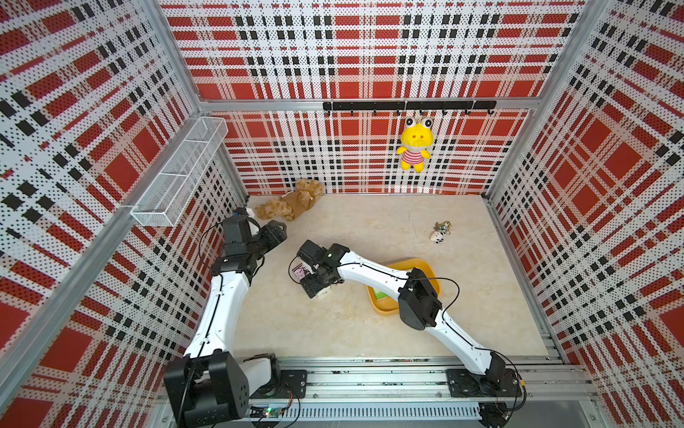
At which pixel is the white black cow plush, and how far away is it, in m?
(438, 237), 1.063 m
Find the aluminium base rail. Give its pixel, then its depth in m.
(410, 390), 0.745 m
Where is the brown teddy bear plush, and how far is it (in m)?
(289, 205), 1.074 m
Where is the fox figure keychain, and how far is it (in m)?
(446, 226), 1.102 m
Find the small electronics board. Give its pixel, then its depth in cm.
(269, 411), 70.3 cm
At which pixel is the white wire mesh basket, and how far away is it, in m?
(160, 205), 0.693 m
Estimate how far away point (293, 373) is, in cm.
76.4
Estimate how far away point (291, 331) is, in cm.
85.6
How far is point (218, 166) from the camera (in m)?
1.075
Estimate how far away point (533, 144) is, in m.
0.988
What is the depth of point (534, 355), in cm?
82.3
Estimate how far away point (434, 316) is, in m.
0.625
